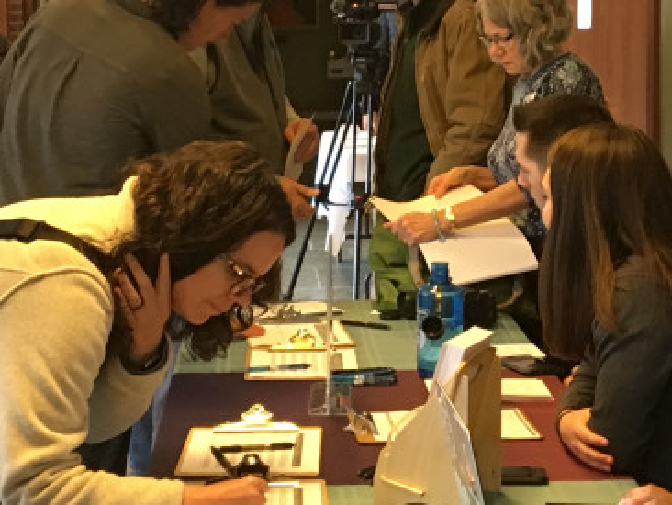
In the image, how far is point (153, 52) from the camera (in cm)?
273

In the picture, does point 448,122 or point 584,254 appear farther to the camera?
point 448,122

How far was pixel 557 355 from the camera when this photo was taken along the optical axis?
8.81 ft

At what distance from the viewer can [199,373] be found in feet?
9.04

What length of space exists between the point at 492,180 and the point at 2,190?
1.41m

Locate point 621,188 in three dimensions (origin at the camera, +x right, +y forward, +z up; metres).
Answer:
(0.46, 2.32, 0.10)

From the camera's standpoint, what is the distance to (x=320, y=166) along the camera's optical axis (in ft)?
24.5

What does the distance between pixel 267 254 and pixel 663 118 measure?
270 cm

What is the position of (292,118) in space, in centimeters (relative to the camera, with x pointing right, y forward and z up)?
(-11, 377, 35)

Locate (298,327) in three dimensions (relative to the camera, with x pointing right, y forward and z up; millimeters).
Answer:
(-79, 3098, -159)

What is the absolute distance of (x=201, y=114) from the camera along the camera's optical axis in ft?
9.13

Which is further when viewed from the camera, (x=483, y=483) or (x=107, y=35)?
(x=107, y=35)

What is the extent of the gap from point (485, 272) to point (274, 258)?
1295mm

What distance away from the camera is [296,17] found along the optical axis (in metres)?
16.7

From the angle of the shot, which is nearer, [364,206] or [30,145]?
[30,145]

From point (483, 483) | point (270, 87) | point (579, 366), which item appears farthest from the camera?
point (270, 87)

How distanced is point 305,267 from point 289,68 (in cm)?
966

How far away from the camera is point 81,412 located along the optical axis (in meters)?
1.88

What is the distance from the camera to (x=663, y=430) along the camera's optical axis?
2226mm

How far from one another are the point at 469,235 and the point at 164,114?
0.94 meters

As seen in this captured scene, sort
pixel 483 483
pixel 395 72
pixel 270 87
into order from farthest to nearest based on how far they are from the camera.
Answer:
1. pixel 395 72
2. pixel 270 87
3. pixel 483 483

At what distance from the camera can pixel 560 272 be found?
93.6 inches

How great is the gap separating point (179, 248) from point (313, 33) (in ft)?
49.6
